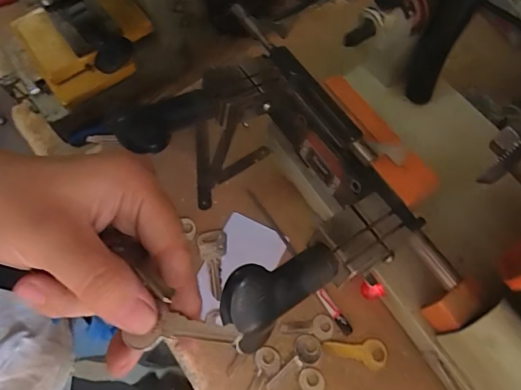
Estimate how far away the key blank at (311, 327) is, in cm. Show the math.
Endpoints: (281, 334), (334, 322)
Actual size: about 4.0 cm
Size in pixels = sqrt((334 - 281)^2 + (334 - 322)^2) = 54 px
Focal length: about 420 px
Distance = focal length * actual size / size in pixels = 420 * 4.0 / 54 = 31.1 cm
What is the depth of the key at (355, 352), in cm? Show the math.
Endpoints: (323, 341), (383, 367)
Actual size: about 4.7 cm
Size in pixels = sqrt((383 - 323)^2 + (367 - 341)^2) = 65 px
Distance = focal length * actual size / size in pixels = 420 * 4.7 / 65 = 30.4 cm
